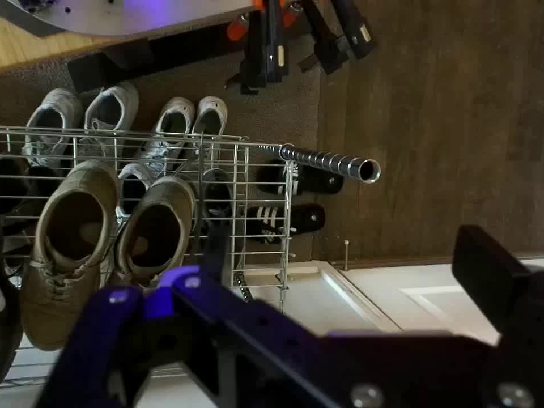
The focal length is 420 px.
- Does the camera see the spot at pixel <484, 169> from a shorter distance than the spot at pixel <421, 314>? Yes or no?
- No
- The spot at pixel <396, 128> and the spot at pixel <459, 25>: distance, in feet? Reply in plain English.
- ~1.2 feet
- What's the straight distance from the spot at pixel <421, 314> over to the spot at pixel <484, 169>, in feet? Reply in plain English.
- I get 2.1 feet.
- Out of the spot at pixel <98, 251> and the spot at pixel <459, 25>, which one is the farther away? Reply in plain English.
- It's the spot at pixel <459, 25>.
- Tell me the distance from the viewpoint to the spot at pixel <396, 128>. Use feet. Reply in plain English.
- Roughly 4.3 feet.
